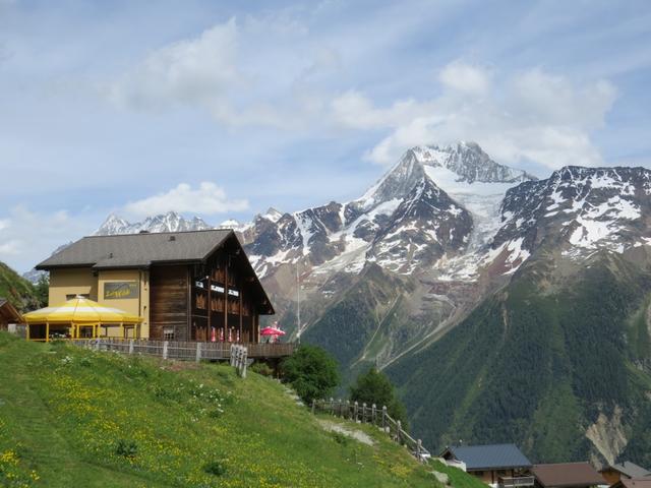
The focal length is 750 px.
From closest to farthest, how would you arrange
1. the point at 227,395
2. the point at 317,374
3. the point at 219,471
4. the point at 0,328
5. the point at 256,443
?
the point at 219,471, the point at 256,443, the point at 227,395, the point at 0,328, the point at 317,374

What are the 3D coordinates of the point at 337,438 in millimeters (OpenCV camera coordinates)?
(638, 10620, 40812)

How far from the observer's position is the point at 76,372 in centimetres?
3488

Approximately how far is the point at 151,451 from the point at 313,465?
9.06m

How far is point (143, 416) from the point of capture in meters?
31.2

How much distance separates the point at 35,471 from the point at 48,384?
10.2 m

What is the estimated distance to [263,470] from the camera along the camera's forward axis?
29016mm

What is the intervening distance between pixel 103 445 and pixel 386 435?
96.3 ft

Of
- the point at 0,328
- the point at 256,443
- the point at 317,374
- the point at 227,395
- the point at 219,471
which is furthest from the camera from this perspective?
the point at 317,374

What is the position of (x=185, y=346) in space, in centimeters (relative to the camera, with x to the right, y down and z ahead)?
(-1011, 739, 5412)

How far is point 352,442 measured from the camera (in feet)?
142

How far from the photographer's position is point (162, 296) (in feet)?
231

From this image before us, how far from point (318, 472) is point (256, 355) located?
35.7 metres

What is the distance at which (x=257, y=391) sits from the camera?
48.8 m

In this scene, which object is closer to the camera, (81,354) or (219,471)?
(219,471)

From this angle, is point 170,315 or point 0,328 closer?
point 0,328

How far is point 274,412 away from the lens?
135ft

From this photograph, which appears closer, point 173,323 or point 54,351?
point 54,351

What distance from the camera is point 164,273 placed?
2776 inches

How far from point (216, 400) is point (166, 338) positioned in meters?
32.4

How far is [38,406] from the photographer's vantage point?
2944 cm

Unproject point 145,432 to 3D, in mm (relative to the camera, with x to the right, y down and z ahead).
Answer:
(-7004, 7361, 29203)

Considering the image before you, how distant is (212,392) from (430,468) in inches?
685
